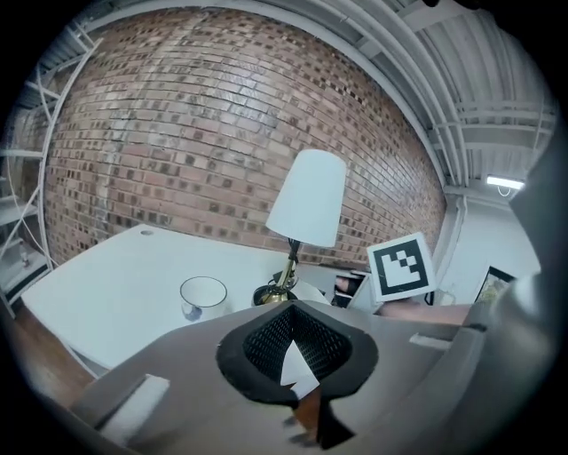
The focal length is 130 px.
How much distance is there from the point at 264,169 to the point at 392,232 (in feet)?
4.28

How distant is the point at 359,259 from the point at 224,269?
3.394 feet

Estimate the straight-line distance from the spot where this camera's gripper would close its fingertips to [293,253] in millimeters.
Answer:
187

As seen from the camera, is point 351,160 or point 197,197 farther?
point 351,160

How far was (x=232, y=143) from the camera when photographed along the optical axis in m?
0.53

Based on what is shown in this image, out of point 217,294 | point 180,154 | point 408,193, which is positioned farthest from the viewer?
point 408,193

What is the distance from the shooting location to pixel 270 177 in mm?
632

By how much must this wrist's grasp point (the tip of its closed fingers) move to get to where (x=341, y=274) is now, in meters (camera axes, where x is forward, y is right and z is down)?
(0.050, 0.061, 0.005)

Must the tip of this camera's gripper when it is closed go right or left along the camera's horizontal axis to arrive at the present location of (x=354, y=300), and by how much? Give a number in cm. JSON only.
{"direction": "right", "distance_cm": 6.9}

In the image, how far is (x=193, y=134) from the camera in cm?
45.9

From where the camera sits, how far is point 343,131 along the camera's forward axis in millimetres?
693

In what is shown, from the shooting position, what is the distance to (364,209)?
902 millimetres

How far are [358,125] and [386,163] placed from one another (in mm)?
403

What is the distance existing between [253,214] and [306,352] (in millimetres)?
625

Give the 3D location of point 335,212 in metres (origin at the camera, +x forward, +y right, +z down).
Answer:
(0.239, 0.090, -0.030)

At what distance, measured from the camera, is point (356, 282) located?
15.0cm

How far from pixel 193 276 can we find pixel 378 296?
0.42 metres

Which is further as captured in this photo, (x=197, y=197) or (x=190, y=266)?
(x=197, y=197)

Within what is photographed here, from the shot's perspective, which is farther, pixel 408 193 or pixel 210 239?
pixel 408 193

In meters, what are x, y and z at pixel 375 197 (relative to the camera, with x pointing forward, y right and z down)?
(0.918, 0.692, -0.245)

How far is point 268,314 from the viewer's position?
0.09 metres

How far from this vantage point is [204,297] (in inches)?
8.28

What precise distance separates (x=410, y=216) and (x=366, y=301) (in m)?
1.73

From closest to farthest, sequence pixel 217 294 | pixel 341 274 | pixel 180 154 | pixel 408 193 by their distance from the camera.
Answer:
pixel 341 274, pixel 217 294, pixel 180 154, pixel 408 193

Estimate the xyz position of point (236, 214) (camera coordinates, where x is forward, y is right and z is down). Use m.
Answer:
(0.625, -0.247, -0.070)

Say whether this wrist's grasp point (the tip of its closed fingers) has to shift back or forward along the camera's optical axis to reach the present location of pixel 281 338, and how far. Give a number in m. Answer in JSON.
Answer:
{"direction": "back", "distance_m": 0.026}

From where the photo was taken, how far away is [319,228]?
0.23 m
